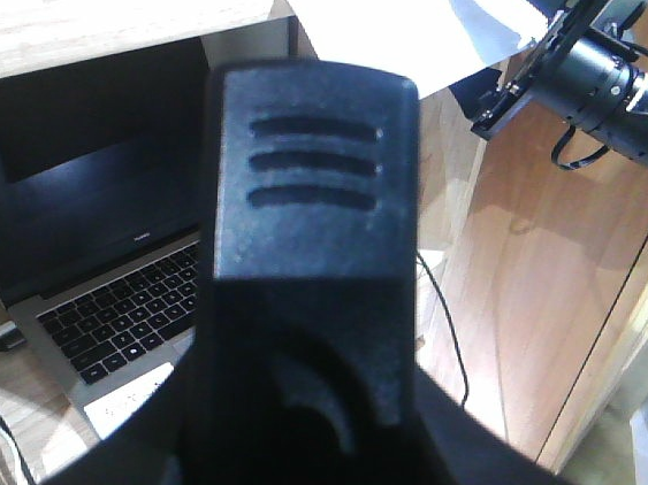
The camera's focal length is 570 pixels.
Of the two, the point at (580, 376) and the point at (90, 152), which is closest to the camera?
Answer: The point at (90, 152).
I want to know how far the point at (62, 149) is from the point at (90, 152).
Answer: Roughly 2.8 centimetres.
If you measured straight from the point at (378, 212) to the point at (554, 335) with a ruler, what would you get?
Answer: Roughly 82.3 centimetres.
